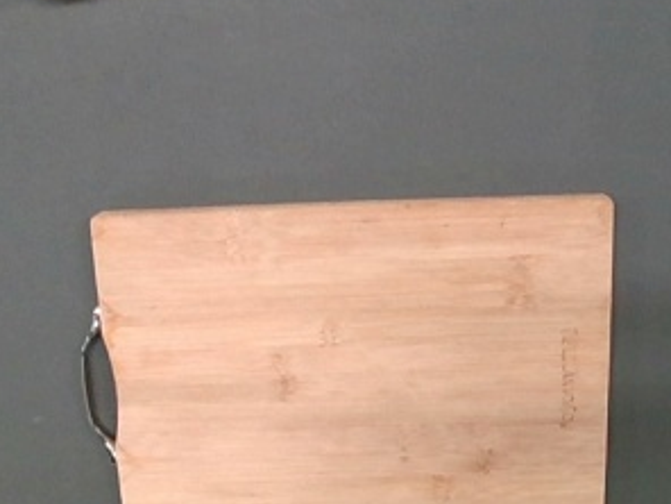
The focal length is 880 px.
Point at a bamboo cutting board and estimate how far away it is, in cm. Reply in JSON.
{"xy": [354, 373], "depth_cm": 57.9}
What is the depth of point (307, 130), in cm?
55.6
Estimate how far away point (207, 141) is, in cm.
55.9
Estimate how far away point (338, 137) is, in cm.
55.6
